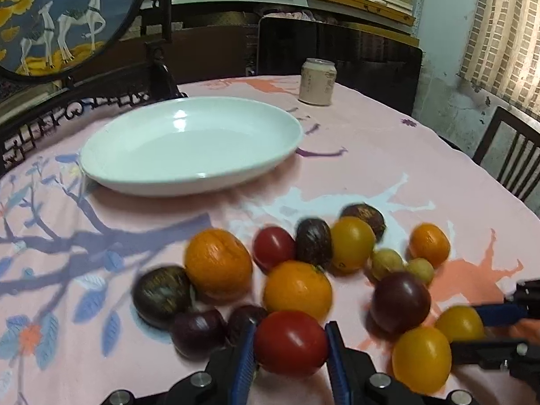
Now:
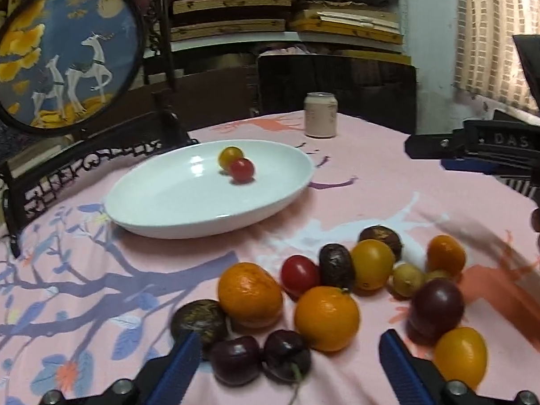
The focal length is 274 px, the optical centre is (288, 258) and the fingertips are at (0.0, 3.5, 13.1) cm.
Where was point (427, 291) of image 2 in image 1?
[391, 283]
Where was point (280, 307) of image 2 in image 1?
[249, 279]
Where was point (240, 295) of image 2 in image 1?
[206, 264]
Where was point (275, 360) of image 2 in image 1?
[239, 337]
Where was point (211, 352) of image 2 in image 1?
[172, 323]
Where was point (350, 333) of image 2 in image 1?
[319, 315]
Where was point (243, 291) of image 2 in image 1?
[210, 259]
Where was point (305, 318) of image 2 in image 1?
[273, 294]
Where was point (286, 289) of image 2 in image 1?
[258, 261]
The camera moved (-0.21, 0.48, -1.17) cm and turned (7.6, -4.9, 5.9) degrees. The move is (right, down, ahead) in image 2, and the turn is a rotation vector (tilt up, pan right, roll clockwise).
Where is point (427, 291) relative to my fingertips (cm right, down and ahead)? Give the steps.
Match in image 1: (391, 283)
Lens distortion: too large to triangulate
Depth by eye ≈ 15.7 cm
Right of the camera ≈ 8.8 cm
Down from the camera ≈ 2.1 cm
Offset = (right, down, depth) - fingertips = (8.8, 2.1, 15.7) - (0.0, 3.5, 13.1) = (8.8, -1.4, 2.6) cm
Between the fingers? no
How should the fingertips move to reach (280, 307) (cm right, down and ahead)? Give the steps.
Match in image 1: (249, 279)
Lens distortion: small
Corrected for the turn = (249, 279) rotated by (-7.6, 4.9, -5.9) degrees = (276, 319)
Parallax in y = 319 - 307 = 12 px
Pixels from centre = 319 - 258 = 61 px
Depth = (focal length × move down - pixels from centre × move ahead) / parallax = (274 × 0.48 - 61 × (-1.17)) / 12 = (131.52 - (-71.37)) / 12 = 202.89 / 12 = 16.9 cm
Right of the camera = (x - centre x) × depth / focal length = (280 - 288) × 16.9 / 274 = -0.5 cm
Down from the camera = (y - centre y) × depth / focal length = (307 - 258) × 16.9 / 274 = 3.0 cm
Offset = (right, down, depth) - fingertips = (-0.5, 3.0, 16.9) - (0.0, 3.5, 13.1) = (-0.5, -0.5, 3.8) cm
Between the fingers? no
